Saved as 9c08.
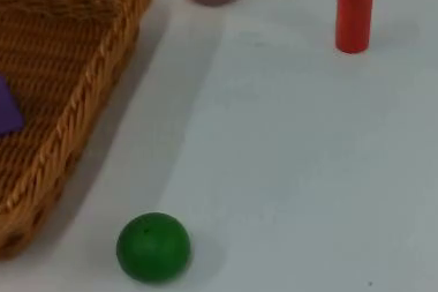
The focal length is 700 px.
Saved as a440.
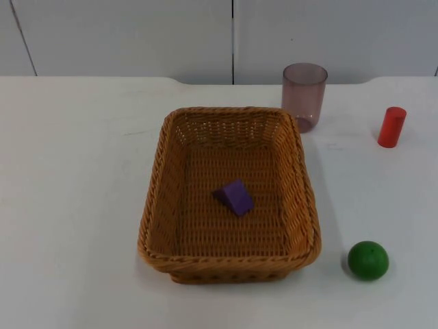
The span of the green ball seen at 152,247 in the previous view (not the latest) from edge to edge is 4.4 cm.
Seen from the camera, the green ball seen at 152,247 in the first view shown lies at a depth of 41.9 cm.
